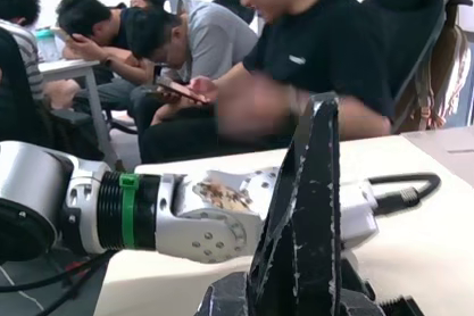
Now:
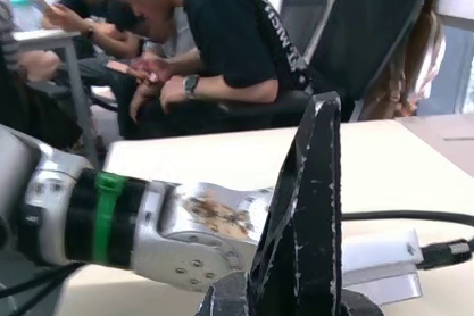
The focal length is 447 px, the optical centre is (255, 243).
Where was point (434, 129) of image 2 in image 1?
[439, 142]
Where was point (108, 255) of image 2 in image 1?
moved
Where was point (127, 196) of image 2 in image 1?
moved
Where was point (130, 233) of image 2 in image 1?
moved
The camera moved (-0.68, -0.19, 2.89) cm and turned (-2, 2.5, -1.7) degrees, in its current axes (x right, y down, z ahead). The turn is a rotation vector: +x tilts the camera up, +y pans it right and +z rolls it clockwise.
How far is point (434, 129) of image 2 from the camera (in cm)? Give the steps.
Same point in image 1: (439, 142)
Lens distortion: small
With the camera's turn undone = (439, 142) rotated by (2, -2.5, 1.7) degrees = (421, 133)
Parallax in x = 421 - 434 = -13 px
Pixels from centre = 421 - 255 = 166 px
Depth = (focal length × move right - pixels from centre × move ahead) / parallax = (447 × (-0.68) - 166 × 2.89) / (-13) = (-303.96 - 479.74) / (-13) = -783.7 / (-13) = 60.3 cm
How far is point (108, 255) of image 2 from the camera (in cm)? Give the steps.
Same point in image 1: it moved, so can't triangulate
Estimated depth ≈ 24.9 cm
